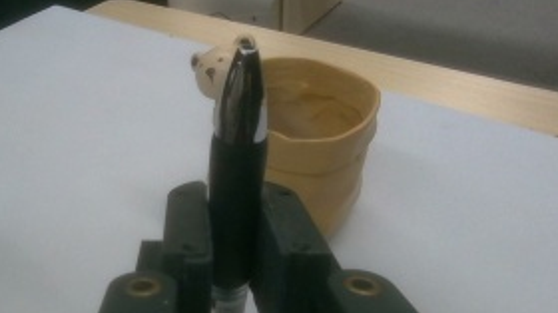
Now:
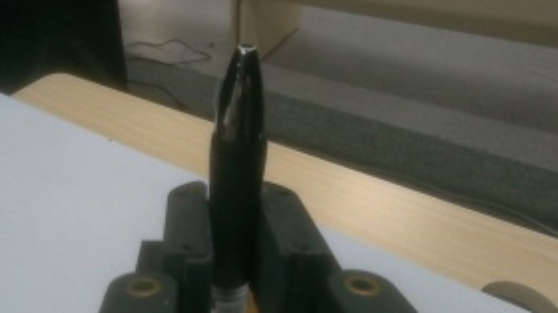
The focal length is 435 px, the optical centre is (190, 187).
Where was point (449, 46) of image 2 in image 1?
[504, 16]
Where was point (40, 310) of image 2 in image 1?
[116, 148]
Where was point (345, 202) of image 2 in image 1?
[398, 82]
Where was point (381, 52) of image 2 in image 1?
[430, 23]
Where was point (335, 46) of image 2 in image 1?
[381, 18]
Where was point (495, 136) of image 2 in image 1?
hidden
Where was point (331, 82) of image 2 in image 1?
[377, 52]
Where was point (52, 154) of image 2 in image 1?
[119, 47]
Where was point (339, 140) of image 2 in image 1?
hidden
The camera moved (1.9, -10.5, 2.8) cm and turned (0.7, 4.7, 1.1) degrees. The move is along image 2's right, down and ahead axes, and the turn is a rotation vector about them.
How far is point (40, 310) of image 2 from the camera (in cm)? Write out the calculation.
In image 1: (116, 148)
Lens distortion: small
Corrected for the turn = (116, 148) rotated by (-0.7, -4.7, -1.1) degrees = (78, 155)
Shift in y = 155 − 310 = -155 px
Pixels from centre = 155 − 187 = -32 px
Depth = (focal length × move down − pixels from centre × move ahead) ÷ shift = (435 × (-10.5) − (-32) × 2.8) ÷ (-155) = (-4567.5 − (-89.6)) ÷ (-155) = -4477.9 ÷ (-155) = 28.9 cm
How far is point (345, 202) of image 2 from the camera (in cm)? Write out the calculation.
In image 1: (398, 82)
Lens distortion: small
Corrected for the turn = (398, 82) rotated by (-0.7, -4.7, -1.1) degrees = (353, 88)
Shift in y = 88 − 202 = -114 px
Pixels from centre = 88 − 187 = -99 px
Depth = (focal length × move down − pixels from centre × move ahead) ÷ shift = (435 × (-10.5) − (-99) × 2.8) ÷ (-114) = (-4567.5 − (-277.2)) ÷ (-114) = -4290.3 ÷ (-114) = 37.6 cm
